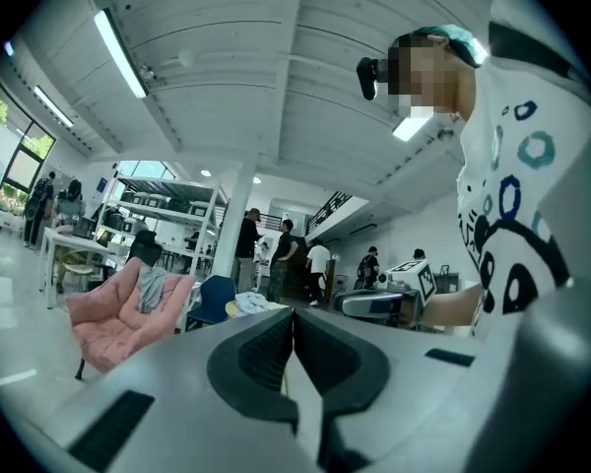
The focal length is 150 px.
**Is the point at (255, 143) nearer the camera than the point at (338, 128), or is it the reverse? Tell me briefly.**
Closer: the point at (338, 128)

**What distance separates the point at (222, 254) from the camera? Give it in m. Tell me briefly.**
Roughly 1.94 metres from the viewpoint.

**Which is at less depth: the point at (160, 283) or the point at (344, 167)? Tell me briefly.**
The point at (160, 283) sits closer.

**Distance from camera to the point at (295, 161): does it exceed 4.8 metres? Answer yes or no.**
no

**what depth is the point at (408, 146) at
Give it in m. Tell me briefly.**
Estimated at 1.62 metres.

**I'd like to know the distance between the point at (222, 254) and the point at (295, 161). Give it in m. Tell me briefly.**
They're about 1.98 metres apart.

